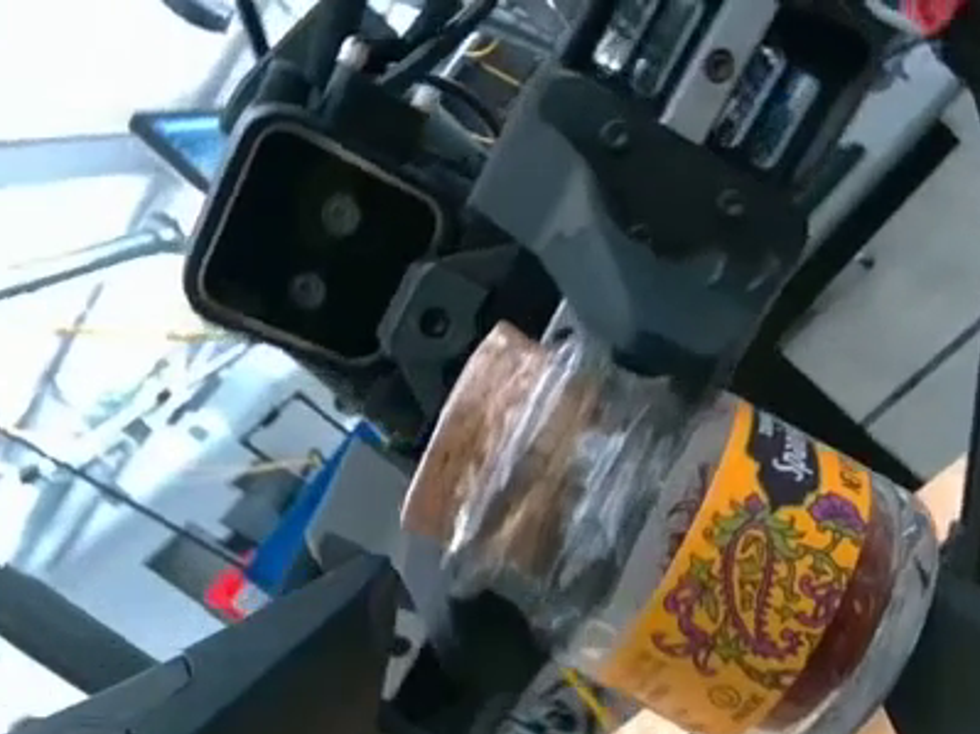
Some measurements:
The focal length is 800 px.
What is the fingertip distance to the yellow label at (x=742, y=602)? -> Distance from the claw tips to the yellow label at (x=742, y=602) is estimated at 2.4 cm.
